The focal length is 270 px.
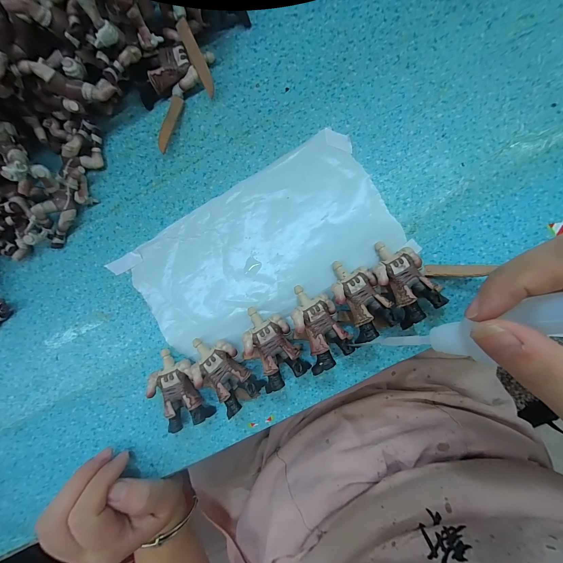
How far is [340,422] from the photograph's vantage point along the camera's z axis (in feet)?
0.963

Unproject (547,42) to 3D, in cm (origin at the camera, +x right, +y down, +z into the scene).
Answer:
(18.4, -16.5, 18.5)

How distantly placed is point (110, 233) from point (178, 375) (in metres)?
0.126

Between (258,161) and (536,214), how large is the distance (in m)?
0.207

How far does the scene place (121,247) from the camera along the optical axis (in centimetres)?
21.6

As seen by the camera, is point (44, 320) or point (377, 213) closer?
point (377, 213)

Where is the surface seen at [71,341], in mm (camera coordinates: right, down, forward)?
(-174, 50, 221)

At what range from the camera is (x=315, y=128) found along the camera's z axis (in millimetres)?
202

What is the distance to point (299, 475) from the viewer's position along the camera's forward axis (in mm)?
287

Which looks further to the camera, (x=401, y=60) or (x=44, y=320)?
(x=44, y=320)

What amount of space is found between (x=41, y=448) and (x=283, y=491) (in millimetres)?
232

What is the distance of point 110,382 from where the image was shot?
0.718ft

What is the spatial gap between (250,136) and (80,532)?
0.300m

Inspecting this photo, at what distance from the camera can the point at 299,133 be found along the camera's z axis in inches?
8.00

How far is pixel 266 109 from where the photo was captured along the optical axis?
20.4 centimetres

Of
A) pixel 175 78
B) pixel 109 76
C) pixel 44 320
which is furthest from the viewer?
pixel 44 320

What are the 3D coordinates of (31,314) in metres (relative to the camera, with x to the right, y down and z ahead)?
(-0.209, 0.027, 0.223)

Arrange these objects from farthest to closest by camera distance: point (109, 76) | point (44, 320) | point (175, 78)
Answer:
point (44, 320), point (175, 78), point (109, 76)

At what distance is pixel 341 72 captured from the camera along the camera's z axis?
7.83 inches

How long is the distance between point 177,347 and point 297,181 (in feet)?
0.532

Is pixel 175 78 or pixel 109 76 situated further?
pixel 175 78

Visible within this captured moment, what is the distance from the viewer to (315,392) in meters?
0.212

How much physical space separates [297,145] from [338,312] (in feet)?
0.431
